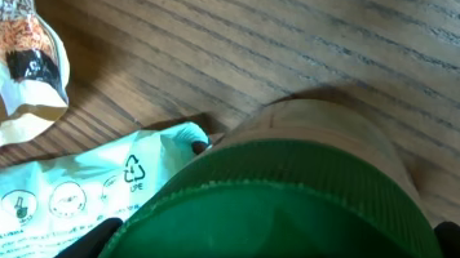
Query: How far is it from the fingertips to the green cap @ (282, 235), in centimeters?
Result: Roughly 3.1 centimeters.
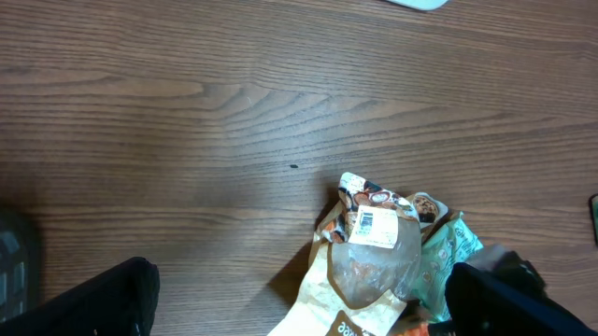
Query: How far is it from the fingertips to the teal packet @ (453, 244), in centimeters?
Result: Roughly 31.1 centimeters.
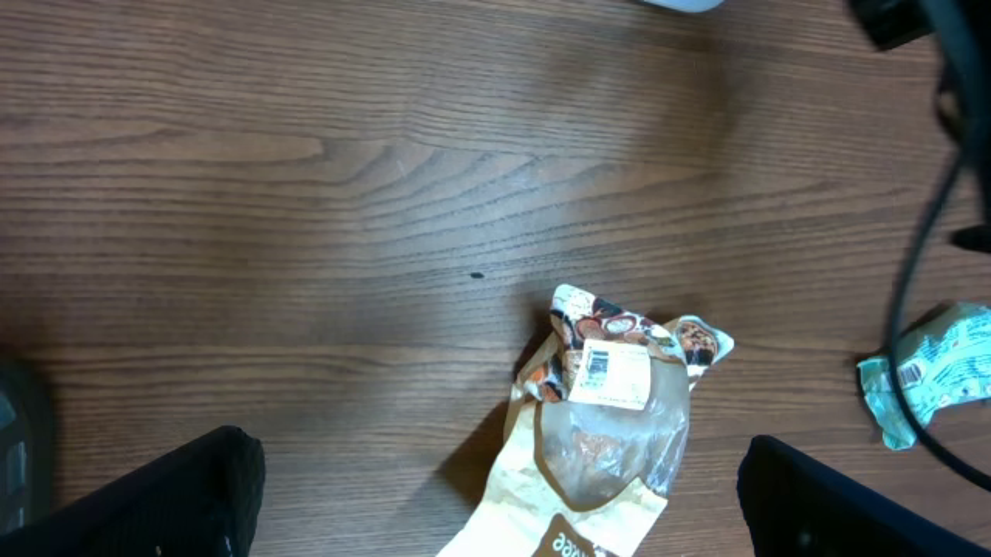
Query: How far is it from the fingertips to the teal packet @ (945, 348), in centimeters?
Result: Roughly 44.3 centimeters.
